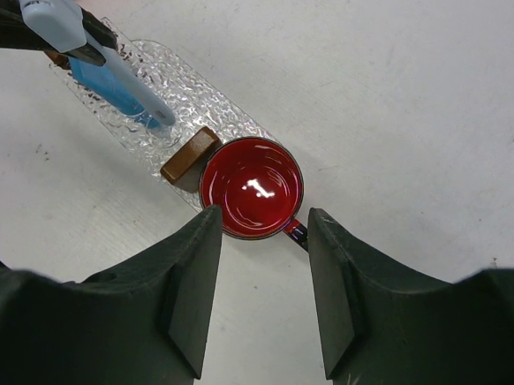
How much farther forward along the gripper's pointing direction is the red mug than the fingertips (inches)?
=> 5.8 in.
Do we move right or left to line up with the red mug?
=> Left.
